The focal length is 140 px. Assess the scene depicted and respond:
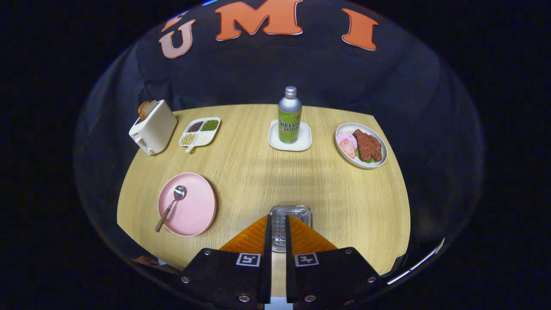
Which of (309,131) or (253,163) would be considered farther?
(309,131)

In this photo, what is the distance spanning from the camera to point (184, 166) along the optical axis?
0.401 metres

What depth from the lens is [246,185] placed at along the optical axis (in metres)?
0.362

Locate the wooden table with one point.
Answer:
[258, 176]

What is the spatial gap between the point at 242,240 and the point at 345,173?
35.2cm

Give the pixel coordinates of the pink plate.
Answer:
(196,211)

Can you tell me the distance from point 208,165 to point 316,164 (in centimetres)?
32.9

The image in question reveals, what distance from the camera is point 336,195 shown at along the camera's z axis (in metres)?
0.334

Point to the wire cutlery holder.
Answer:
(279, 225)

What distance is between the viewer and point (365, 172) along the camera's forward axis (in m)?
0.363

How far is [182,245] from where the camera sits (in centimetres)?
25.7

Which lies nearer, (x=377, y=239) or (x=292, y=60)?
(x=377, y=239)

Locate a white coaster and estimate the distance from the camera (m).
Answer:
[301, 144], 0.431 m

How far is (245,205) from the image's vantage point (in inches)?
13.07

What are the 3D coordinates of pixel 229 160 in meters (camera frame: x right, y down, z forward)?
(-0.151, -0.001, 0.411)

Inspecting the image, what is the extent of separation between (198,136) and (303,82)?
49.6 centimetres

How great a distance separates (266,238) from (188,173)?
14.14 inches

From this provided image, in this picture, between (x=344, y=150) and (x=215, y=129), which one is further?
(x=215, y=129)

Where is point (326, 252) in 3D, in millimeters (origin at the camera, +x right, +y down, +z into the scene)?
(30, 66, 66)

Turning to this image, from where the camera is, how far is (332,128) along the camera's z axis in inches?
18.60

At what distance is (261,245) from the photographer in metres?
0.085
